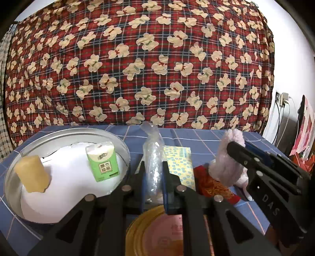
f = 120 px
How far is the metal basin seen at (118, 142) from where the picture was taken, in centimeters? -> About 23.9cm.
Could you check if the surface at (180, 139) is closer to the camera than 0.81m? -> Yes.
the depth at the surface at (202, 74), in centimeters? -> About 40.3cm.
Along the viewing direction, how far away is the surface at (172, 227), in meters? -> About 0.095m.
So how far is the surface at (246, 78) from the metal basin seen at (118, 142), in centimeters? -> About 61.1cm.
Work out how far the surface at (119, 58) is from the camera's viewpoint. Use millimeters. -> About 346mm.
